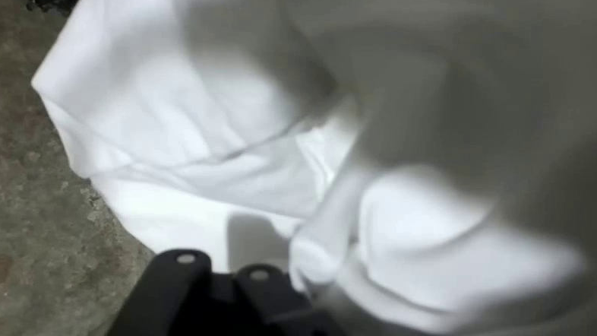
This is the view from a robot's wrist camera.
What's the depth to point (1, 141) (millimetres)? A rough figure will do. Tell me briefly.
Around 987 millimetres.
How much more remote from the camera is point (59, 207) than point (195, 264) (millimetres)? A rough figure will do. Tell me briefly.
Roughly 882 millimetres.
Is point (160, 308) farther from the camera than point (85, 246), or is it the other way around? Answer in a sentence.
Point (85, 246) is farther.
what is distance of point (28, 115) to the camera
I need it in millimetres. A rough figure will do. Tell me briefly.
Estimated at 990 millimetres.
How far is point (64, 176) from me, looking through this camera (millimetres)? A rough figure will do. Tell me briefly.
Depth: 1003 millimetres.
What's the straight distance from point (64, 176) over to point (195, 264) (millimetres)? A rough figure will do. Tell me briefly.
Around 968 millimetres, point to point.
